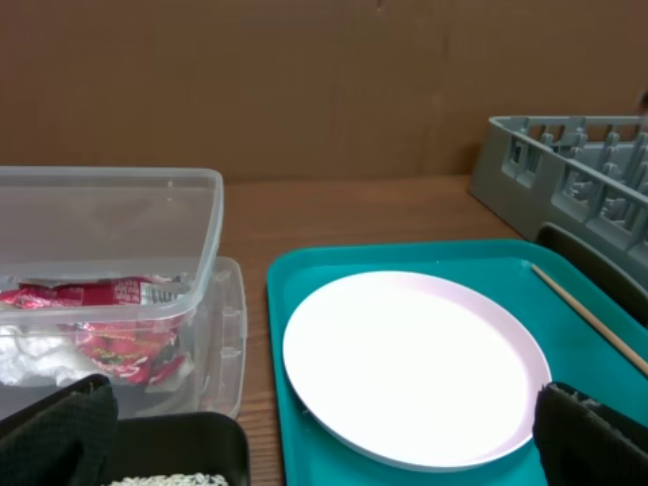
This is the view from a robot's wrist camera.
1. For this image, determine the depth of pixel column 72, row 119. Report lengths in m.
Roughly 0.530m.
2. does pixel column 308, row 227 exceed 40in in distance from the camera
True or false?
False
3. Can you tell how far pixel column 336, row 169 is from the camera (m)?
Roughly 0.629m from the viewpoint.
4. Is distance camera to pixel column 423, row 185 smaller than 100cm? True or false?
True
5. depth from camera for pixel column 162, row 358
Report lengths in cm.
I'd say 24.7cm.
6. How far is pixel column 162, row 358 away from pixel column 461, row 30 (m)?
~0.541m
